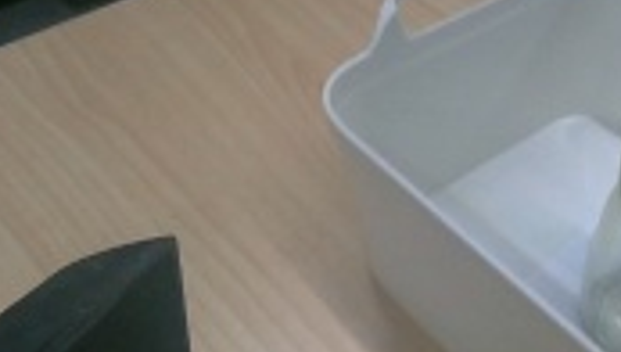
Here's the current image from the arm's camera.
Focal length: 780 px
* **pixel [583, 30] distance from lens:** 37.7 cm
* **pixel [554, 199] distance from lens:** 37.4 cm
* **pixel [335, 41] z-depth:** 50.1 cm
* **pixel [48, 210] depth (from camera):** 42.7 cm
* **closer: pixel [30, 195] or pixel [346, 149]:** Pixel [346, 149]
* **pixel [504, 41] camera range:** 35.7 cm
